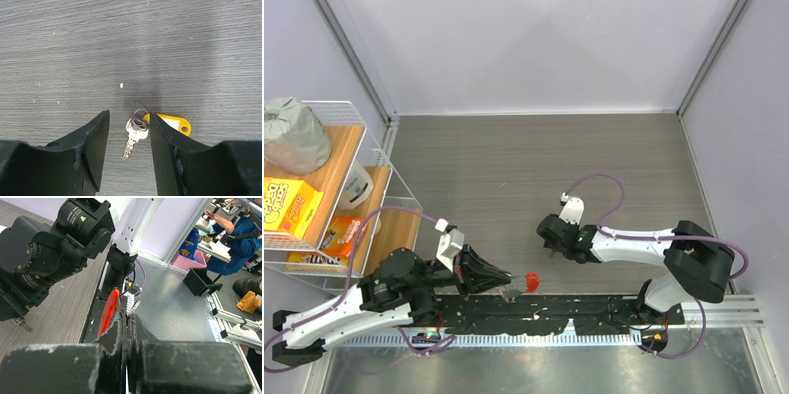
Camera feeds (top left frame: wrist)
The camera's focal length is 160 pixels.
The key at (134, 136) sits 35 mm from the gripper's fingertips.
